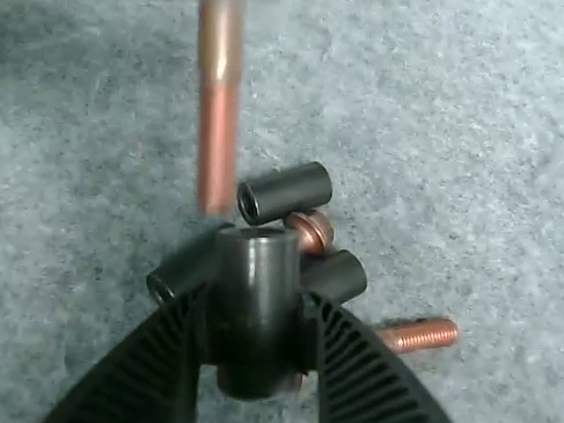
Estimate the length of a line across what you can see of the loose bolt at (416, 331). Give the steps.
True size ≈ 1.0 cm
Edge pixels: (415, 320), (420, 349)
Size in pixels = sqrt((420 - 415)^2 + (349 - 320)^2) = 29 px
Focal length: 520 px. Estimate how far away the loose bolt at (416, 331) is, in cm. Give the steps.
Depth = focal length * true size / size in pixels = 520 * 1.0 / 29 = 17.9 cm
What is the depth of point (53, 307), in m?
0.16
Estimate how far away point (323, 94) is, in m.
0.24
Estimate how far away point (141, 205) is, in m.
0.19
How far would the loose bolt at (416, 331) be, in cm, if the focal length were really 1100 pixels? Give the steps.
Depth = focal length * true size / size in pixels = 1100 * 1.0 / 29 = 37.9 cm
